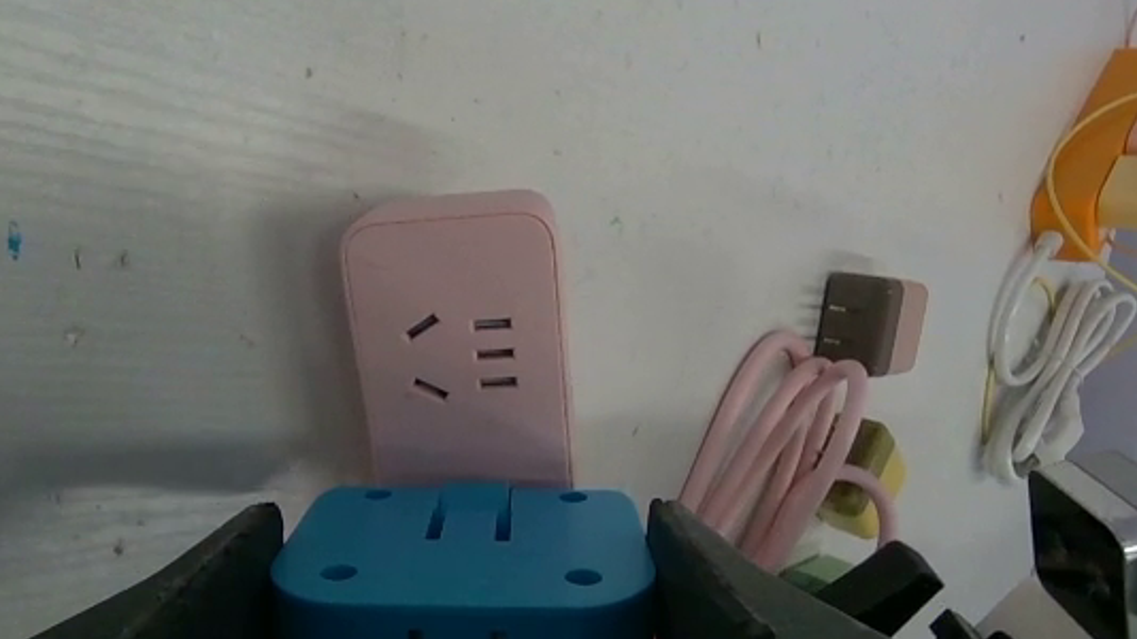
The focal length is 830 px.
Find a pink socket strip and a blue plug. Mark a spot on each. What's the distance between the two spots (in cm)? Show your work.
Pink socket strip: pixel (452, 277), depth ≈ 16.3 cm
Blue plug: pixel (467, 591), depth ≈ 12.7 cm
Gap across the image ≈ 5.2 cm
Depth gap = 16.3 − 12.7 = 3.6 cm
Distance = √(gap across the image² + depth gap²) = √(5.2² + 3.6²) = 6.3 cm
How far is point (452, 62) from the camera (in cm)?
19.6
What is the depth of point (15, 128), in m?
0.140
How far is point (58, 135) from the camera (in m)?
0.144
